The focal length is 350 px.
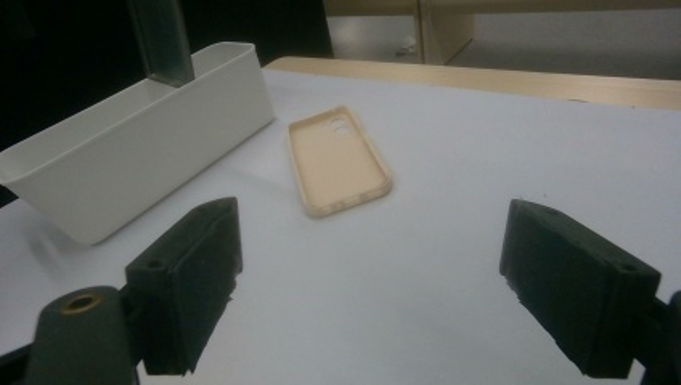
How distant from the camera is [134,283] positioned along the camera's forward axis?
0.063 metres

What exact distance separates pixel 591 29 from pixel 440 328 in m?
2.364

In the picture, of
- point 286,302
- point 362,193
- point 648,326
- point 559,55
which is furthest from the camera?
point 559,55

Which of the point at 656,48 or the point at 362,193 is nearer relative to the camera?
the point at 362,193

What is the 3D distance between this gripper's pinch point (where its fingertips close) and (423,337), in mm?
131

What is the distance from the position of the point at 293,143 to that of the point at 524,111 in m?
0.247

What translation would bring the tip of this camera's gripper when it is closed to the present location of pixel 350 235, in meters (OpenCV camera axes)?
(0.000, 0.028, 0.170)

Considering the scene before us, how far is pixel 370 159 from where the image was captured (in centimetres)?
34.9

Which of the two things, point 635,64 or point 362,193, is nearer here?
point 362,193

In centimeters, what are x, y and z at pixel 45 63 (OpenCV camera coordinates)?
(-70.4, -30.9, 82.9)

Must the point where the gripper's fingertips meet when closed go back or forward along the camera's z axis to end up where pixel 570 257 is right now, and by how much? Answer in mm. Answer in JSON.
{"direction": "back", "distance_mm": 40}

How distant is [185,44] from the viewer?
1.144 feet

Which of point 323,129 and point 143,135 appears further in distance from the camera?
point 323,129

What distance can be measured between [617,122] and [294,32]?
129.3 centimetres

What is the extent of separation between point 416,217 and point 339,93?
257 millimetres

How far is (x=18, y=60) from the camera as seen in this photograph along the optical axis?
793mm

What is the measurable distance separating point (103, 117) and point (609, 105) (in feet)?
1.719

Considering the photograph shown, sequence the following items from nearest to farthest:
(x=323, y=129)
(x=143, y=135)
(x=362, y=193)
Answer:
(x=362, y=193)
(x=143, y=135)
(x=323, y=129)

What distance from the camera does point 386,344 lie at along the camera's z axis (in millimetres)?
211

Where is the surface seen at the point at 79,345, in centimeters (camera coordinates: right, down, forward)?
(-3.8, 2.2, 5.0)

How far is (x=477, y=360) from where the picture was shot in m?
0.192

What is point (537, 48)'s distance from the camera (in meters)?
1.898

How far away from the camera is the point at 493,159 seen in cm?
30.7

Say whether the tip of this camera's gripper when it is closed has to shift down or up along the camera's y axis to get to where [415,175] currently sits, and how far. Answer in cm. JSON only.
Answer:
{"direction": "up", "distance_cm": 2.2}

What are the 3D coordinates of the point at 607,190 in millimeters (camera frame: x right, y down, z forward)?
(196, -2, 254)

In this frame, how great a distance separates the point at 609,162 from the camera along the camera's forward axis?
0.273 m

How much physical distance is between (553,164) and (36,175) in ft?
1.412
